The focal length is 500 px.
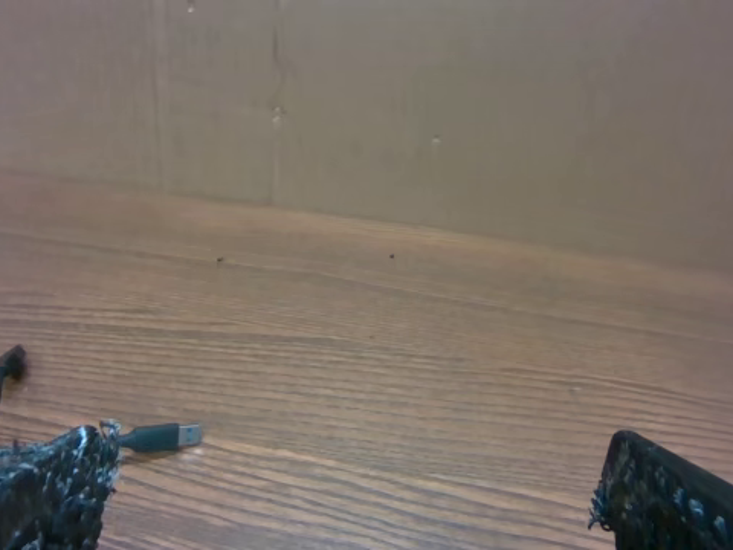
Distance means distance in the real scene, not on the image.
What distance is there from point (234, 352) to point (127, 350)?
0.08 meters

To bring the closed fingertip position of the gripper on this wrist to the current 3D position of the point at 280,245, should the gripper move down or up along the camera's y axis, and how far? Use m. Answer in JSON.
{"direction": "up", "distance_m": 0.068}

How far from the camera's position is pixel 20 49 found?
59.1cm

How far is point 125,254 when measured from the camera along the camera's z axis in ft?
1.65

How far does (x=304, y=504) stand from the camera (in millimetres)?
280

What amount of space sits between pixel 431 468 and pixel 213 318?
222mm

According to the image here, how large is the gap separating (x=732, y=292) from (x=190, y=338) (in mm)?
582

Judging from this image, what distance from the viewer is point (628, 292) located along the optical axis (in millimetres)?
535

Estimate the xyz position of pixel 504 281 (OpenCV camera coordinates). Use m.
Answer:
(0.147, 0.007, 0.528)

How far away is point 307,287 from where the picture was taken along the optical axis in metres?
0.48

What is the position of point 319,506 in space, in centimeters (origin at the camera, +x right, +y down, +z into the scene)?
(-2.6, 13.1, 28.0)

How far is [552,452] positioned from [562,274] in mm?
277

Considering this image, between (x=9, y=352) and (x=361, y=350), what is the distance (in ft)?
0.84

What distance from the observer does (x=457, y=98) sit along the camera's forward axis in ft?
1.84

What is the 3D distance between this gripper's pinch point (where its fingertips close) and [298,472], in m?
0.22

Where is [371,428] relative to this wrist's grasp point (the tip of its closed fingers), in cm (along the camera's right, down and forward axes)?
(0.4, 6.9, 24.0)

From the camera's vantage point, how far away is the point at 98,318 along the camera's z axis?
0.41m

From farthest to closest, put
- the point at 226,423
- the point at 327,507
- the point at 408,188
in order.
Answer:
the point at 408,188, the point at 226,423, the point at 327,507

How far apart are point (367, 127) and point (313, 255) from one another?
0.17 m

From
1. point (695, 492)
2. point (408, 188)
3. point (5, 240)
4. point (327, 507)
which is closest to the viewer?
point (695, 492)

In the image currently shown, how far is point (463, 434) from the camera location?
13.28 inches

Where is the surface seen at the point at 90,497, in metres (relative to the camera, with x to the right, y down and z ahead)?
(-0.047, 0.038, 0.084)

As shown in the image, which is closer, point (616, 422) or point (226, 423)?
point (226, 423)

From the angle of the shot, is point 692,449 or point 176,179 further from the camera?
point 176,179

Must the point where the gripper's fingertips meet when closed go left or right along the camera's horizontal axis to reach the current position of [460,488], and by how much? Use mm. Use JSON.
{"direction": "right", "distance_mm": 57}

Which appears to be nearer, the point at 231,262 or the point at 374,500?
the point at 374,500

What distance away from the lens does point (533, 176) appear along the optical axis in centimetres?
59.0
